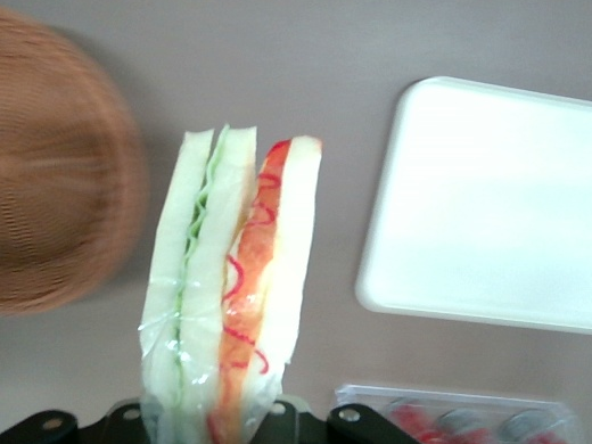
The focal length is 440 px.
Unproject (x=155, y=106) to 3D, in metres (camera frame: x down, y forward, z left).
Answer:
(-0.118, 0.446, 0.144)

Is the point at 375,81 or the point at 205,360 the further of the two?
the point at 375,81

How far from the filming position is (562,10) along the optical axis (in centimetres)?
46.2

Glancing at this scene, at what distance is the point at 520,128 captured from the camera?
490 mm

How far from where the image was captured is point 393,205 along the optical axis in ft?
1.647

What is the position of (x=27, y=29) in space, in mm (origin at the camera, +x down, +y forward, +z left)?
(-164, 364, 227)

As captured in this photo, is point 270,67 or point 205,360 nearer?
point 205,360

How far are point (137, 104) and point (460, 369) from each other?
0.506m

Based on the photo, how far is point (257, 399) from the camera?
0.108m

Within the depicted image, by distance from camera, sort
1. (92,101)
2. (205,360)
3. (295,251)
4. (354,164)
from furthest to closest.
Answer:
(354,164) > (92,101) > (295,251) > (205,360)

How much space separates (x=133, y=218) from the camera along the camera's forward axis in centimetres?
43.3

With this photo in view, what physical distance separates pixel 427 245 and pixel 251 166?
1.367 ft

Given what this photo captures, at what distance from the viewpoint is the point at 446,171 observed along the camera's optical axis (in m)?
0.496

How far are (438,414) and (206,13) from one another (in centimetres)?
56.3

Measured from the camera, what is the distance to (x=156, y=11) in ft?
1.382

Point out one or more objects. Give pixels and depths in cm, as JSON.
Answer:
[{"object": "tray", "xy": [508, 204], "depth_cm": 51.5}, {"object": "sandwich", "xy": [228, 299], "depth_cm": 11.6}, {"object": "blurred basket", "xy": [6, 158], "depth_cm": 42.8}]

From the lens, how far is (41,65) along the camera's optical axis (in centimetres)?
39.5

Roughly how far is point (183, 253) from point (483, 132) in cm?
44.5
